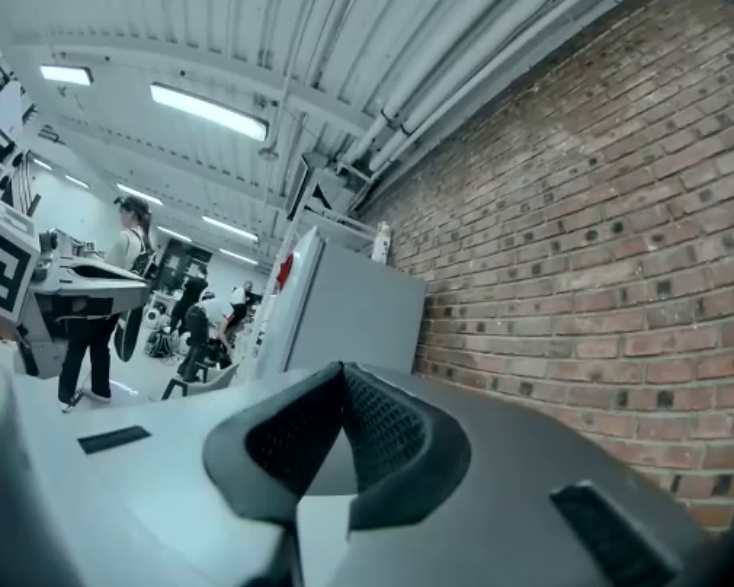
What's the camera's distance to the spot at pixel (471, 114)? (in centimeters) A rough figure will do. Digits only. 98
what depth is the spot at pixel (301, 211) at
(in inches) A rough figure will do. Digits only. 48
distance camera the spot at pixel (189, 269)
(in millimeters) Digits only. 3547
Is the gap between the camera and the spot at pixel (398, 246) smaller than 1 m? no
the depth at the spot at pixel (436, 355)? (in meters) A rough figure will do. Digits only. 0.87
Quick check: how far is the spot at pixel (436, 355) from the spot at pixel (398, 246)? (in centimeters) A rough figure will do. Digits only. 74
